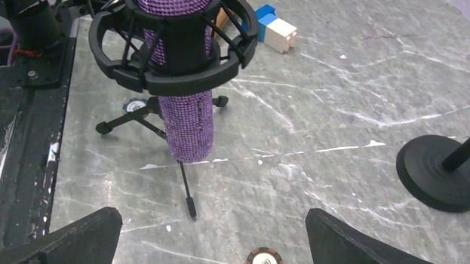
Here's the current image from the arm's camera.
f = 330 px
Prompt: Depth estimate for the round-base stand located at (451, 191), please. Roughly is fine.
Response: Around 389 millimeters.

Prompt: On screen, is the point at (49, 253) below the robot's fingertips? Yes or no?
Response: Yes.

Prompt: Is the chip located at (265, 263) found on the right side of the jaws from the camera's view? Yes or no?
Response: Yes.

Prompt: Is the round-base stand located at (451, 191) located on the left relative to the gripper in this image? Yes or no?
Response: No.

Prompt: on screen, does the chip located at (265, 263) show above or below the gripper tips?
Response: Below.

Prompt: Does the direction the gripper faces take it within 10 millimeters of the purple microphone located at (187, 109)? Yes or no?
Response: No.

